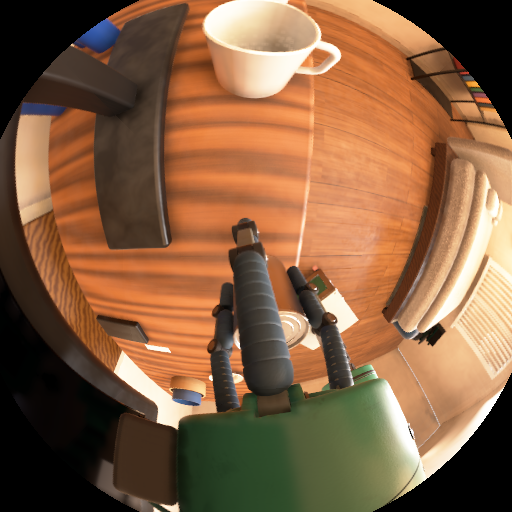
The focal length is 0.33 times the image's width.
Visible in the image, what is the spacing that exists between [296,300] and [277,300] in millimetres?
23

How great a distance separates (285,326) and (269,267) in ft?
0.20

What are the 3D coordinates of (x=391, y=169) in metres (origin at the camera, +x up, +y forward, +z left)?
(0.680, 0.905, -1.065)

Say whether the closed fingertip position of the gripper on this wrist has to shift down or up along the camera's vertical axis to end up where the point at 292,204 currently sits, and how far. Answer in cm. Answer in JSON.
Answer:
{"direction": "up", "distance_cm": 8.6}

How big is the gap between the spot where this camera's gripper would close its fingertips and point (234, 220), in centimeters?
8.8

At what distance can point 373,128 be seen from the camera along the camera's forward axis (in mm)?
755

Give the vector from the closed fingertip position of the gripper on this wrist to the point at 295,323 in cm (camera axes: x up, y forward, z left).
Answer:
(-4.4, -4.2, -3.3)

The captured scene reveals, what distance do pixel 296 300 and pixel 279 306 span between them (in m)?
0.03

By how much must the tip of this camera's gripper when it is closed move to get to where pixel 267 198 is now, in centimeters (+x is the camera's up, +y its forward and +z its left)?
(9.1, 4.3, -1.5)

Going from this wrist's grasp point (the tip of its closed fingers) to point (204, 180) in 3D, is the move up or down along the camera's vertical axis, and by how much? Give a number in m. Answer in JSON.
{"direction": "up", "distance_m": 0.112}

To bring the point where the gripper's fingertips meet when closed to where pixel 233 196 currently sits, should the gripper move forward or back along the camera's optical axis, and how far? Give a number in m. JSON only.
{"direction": "forward", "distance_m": 0.038}

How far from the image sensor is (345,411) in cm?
2.5

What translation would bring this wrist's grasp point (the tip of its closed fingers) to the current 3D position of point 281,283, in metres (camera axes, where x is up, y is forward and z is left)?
(-0.012, -0.024, -0.022)

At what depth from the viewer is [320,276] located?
1126 millimetres

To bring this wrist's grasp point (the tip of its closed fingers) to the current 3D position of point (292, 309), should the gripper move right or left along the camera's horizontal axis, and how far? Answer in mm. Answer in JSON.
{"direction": "right", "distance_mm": 27}

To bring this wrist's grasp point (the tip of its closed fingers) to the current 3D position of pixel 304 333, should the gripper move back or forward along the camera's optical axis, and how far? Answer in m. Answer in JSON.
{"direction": "back", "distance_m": 0.034}

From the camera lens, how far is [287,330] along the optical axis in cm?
13.7

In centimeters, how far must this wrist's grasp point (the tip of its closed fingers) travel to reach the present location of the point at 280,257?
9.7

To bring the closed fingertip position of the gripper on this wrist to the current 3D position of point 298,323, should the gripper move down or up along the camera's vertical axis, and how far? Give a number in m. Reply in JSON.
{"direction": "down", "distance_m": 0.044}

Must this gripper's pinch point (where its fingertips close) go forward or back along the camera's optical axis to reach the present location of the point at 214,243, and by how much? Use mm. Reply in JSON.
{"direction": "forward", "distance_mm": 67}
